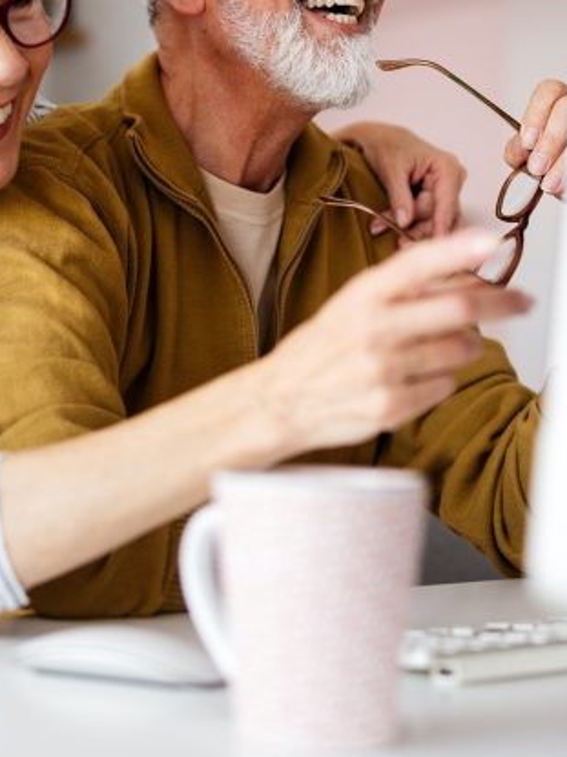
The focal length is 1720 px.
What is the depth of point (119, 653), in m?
0.78
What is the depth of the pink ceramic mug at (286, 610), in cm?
66.3
